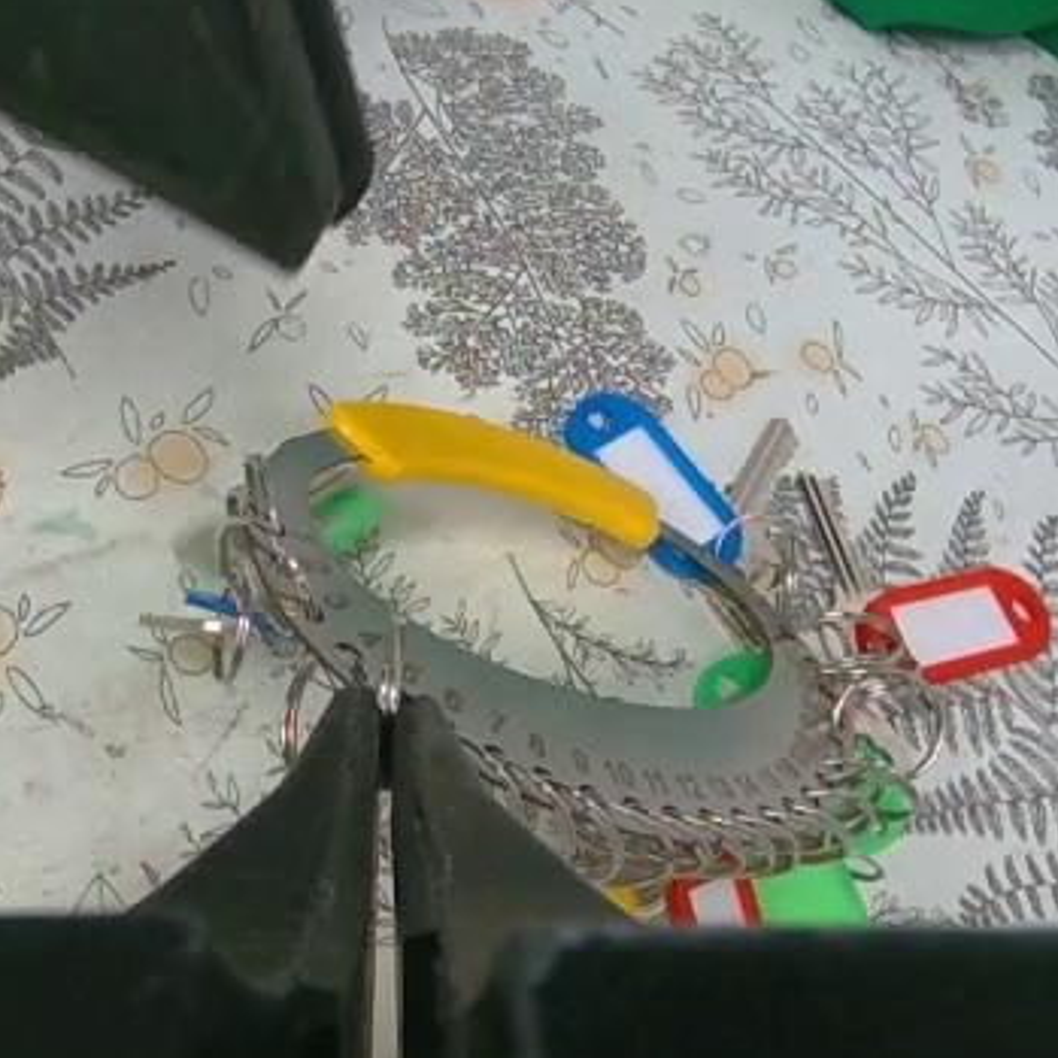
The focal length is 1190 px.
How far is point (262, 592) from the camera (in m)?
0.17
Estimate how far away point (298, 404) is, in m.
0.25
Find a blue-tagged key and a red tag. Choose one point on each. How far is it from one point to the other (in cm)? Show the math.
Blue-tagged key: at (613, 428), depth ≈ 26.1 cm
Red tag: at (977, 622), depth ≈ 25.8 cm
Offset across the image ≈ 9.0 cm
Depth offset = 26.1 - 25.8 = 0.3 cm
Distance = √(offset across the image² + depth offset²) = √(9.0² + 0.3²) = 9.0 cm
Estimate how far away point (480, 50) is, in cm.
30.7
